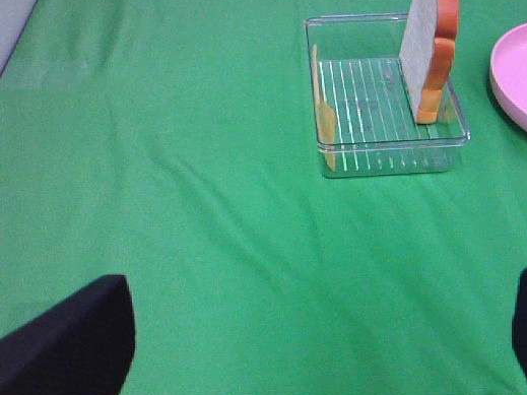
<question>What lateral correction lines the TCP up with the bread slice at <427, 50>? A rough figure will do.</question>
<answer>right by 10 cm</answer>
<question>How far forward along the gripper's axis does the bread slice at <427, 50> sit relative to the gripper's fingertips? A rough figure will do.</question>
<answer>around 36 cm</answer>
